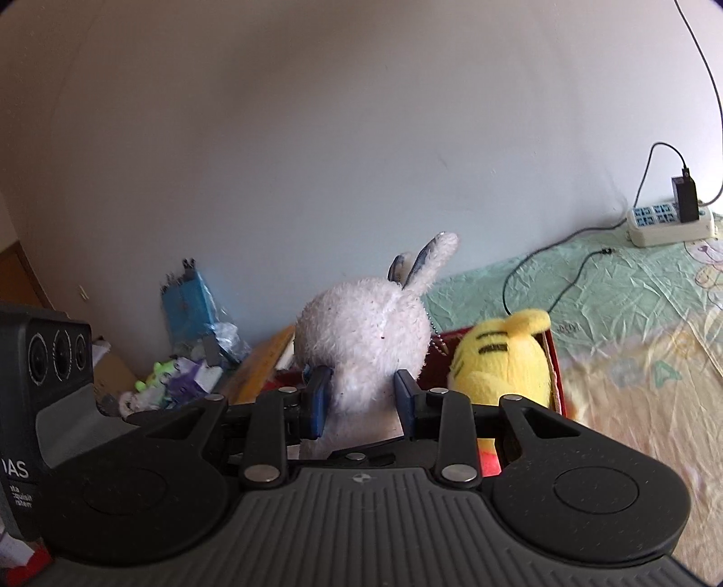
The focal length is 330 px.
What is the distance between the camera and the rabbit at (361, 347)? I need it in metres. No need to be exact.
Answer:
0.14 metres
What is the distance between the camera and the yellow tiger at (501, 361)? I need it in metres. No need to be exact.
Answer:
0.17 metres
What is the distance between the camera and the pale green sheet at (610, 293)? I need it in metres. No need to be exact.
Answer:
0.37 metres
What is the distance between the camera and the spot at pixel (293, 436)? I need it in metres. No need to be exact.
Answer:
0.09 metres
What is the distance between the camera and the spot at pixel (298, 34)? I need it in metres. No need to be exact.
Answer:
0.49 metres
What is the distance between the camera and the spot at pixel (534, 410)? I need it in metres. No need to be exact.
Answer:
0.08 metres
